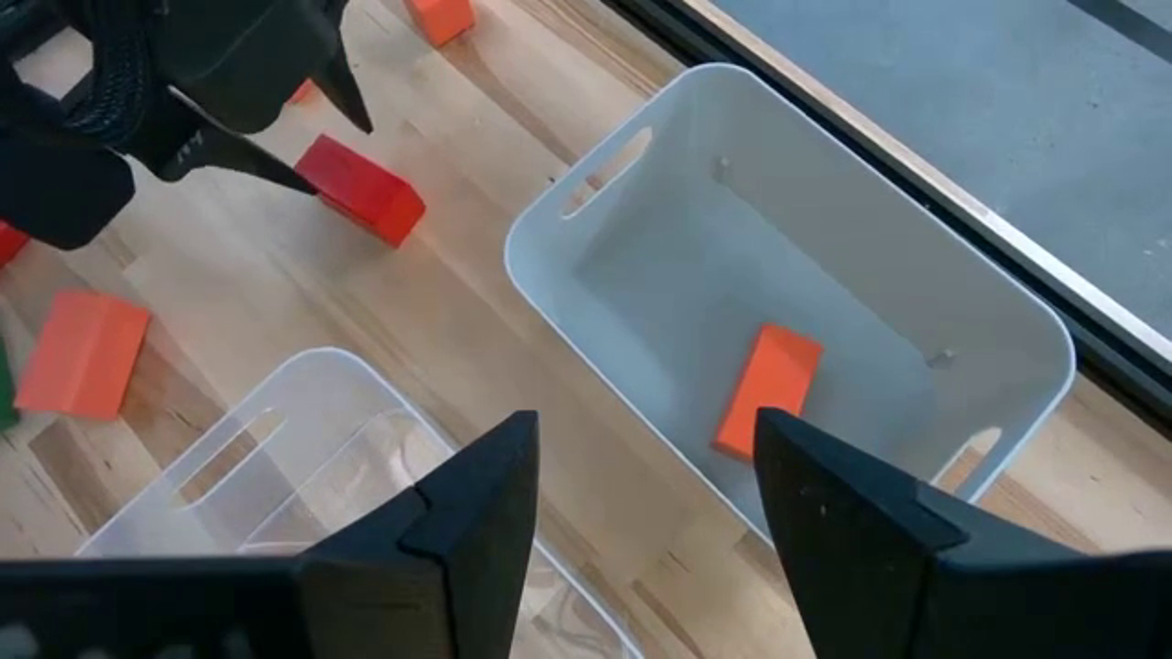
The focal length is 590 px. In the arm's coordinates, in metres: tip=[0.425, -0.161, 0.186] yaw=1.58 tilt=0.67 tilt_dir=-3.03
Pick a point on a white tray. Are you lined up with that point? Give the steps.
White tray: at (605, 312)
Going straight down, the gripper lands at: (650, 487)
Offset right in the picture ≈ -0.021 m
Offset up in the picture ≈ 0.089 m
Picture right, in the arm's axes = (cos(yaw), sin(yaw)) = (cos(1.58), sin(1.58)) = (-0.009, 1.000)
Picture up, in the arm's axes = (-sin(yaw), cos(yaw)) = (-1.000, -0.009)
Move = offset right × picture right + offset up × picture up = -0.021 × (-0.009, 1.000) + 0.089 × (-1.000, -0.009) = (-0.089, -0.022) m
New position = tip + move = (0.425, -0.161) + (-0.089, -0.022) = (0.336, -0.183) m
Distance to move = √((-0.089)² + (-0.022)²) = 0.092 m
Lined up (within 0.02 m)? 0.092 ≥ 0.02, so no
